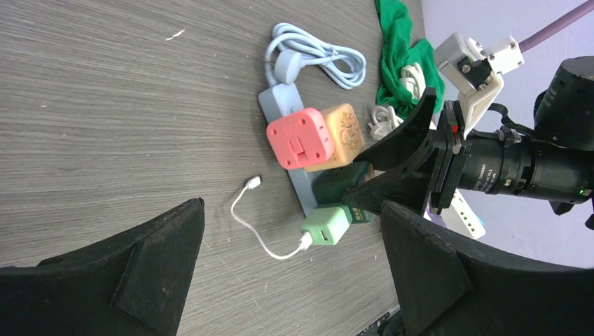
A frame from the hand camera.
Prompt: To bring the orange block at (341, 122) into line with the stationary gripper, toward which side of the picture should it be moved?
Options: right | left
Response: left

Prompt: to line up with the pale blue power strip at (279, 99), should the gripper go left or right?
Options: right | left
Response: left

